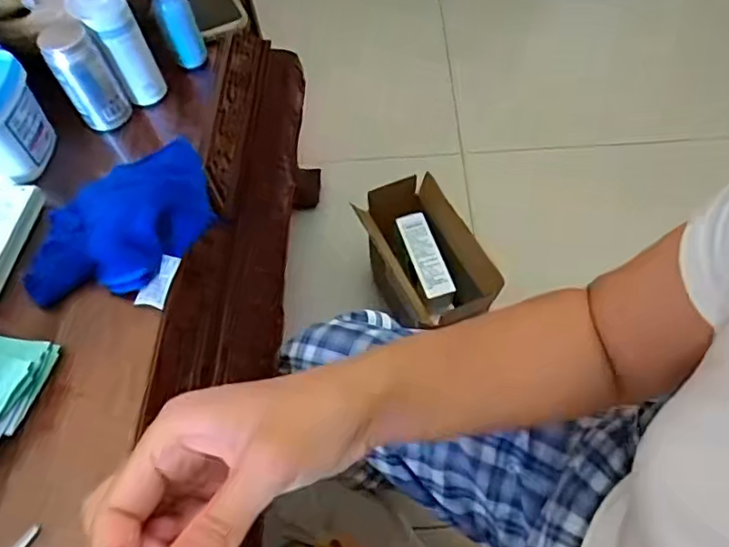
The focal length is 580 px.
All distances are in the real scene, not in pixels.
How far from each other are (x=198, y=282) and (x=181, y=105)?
20.9 cm

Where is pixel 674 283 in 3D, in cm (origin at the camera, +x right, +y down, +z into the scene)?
(19.4, 0.6, 34.8)

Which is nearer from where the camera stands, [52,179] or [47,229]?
[47,229]

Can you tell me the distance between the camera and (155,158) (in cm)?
57.1

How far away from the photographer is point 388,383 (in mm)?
290

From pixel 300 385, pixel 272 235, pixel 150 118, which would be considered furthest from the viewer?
pixel 272 235

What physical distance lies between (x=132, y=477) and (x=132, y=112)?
50.9cm

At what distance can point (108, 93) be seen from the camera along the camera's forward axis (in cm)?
62.4

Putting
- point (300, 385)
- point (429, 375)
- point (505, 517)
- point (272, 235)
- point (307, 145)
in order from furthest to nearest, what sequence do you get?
point (307, 145)
point (272, 235)
point (505, 517)
point (429, 375)
point (300, 385)

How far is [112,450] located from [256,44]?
68.2 cm

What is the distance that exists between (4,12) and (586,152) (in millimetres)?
1195

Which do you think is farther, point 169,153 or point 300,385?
point 169,153

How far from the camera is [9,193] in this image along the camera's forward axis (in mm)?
564

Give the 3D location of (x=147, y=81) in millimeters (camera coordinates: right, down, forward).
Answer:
(-229, -205, 624)

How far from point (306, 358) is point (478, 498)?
0.211 m

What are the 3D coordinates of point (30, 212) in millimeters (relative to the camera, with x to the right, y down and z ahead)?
(-309, -59, 566)

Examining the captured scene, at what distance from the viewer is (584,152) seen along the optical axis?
1.371 metres

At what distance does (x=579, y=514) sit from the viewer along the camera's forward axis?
458mm

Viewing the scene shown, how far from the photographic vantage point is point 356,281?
1.757 m

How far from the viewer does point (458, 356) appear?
1.018ft

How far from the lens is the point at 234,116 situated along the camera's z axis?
2.657 feet

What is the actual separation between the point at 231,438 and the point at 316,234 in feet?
4.650

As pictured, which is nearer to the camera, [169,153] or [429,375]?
[429,375]
